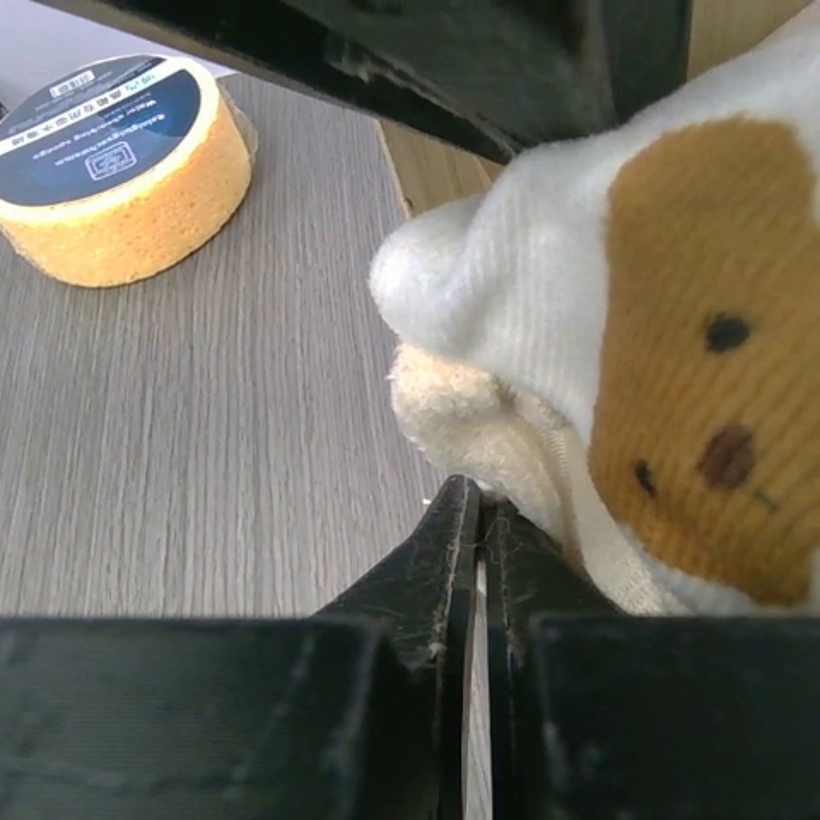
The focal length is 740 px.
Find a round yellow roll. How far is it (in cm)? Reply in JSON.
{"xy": [111, 163], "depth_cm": 28.9}
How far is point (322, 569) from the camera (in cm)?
22.8
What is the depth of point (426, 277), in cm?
8.2
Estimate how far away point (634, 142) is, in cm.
6.4
